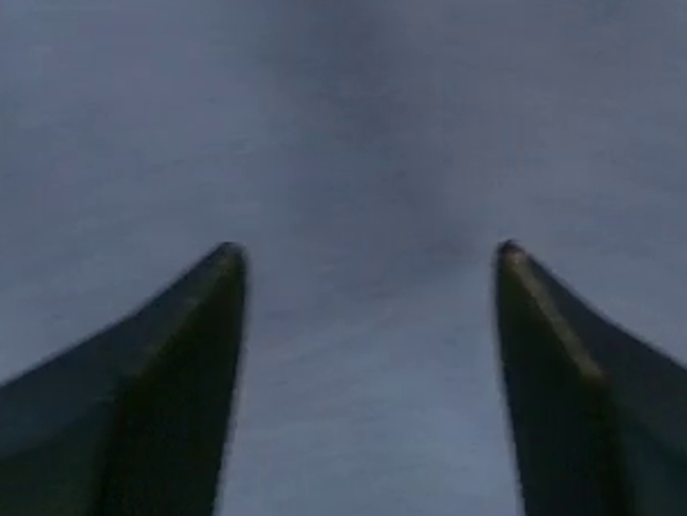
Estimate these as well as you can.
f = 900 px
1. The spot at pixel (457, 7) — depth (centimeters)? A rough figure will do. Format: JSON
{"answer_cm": 22}
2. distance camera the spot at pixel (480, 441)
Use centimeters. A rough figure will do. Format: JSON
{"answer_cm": 25}
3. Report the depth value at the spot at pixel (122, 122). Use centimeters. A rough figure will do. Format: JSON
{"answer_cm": 24}
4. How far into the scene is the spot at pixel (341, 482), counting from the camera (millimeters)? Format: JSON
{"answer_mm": 254}
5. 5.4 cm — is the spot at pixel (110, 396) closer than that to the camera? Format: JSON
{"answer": false}
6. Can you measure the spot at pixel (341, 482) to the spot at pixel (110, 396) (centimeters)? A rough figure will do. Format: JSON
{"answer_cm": 17}
